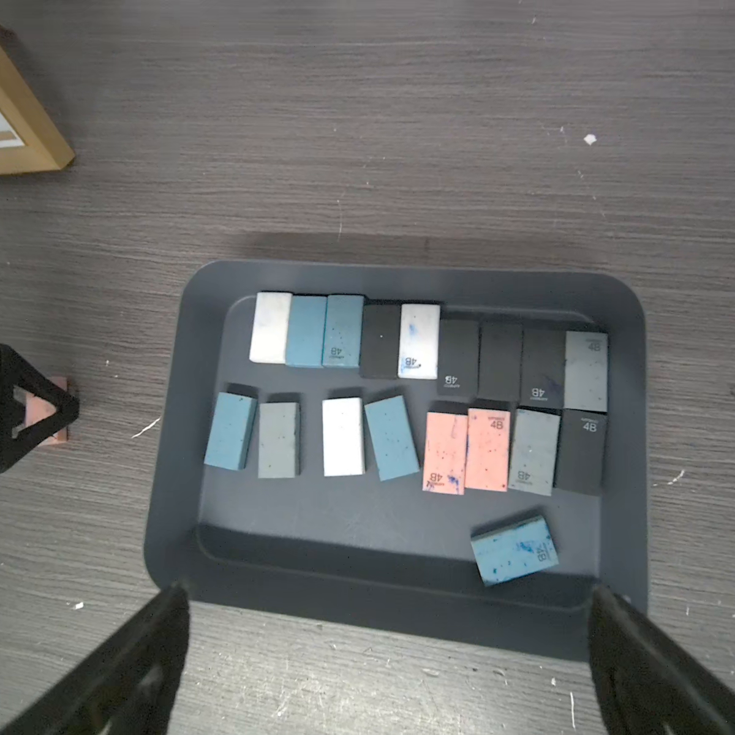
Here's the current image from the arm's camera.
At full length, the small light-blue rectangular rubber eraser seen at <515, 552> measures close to 4 centimetres.
